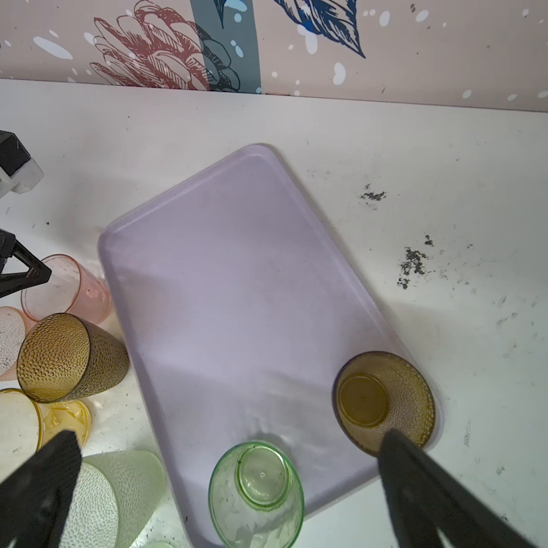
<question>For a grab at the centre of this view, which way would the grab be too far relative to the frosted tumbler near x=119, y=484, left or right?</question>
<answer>Right</answer>
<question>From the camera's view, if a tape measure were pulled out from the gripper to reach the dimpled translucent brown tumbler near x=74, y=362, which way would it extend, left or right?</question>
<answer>Left</answer>
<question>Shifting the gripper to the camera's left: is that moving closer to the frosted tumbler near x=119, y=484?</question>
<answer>Yes</answer>
